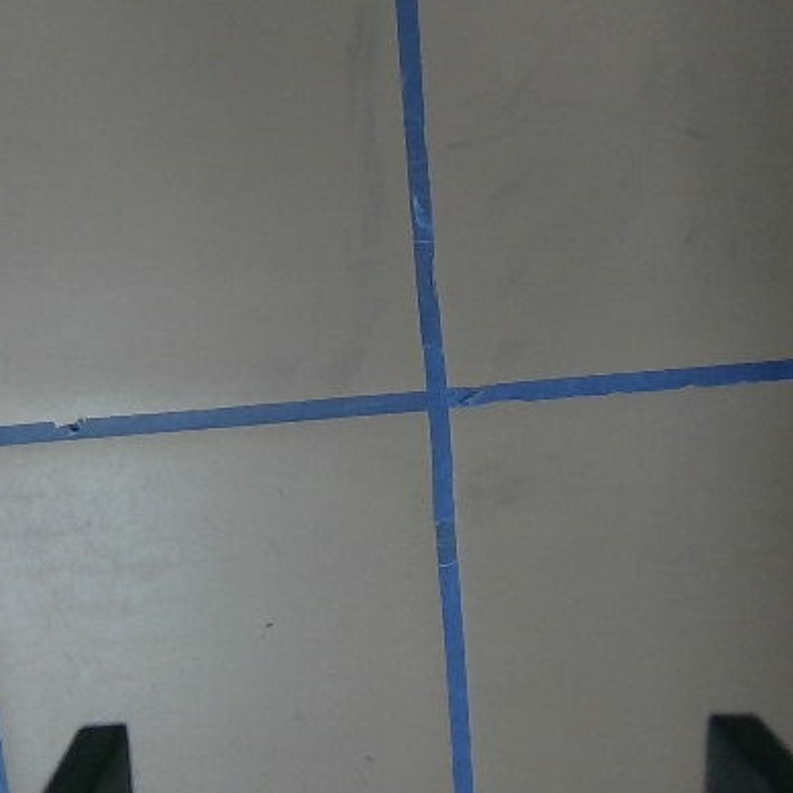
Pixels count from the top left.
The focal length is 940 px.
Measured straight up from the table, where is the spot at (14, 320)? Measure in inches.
Its height is 0.0 inches.
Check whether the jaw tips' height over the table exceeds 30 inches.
no
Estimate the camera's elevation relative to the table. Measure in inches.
It's 18.1 inches up.
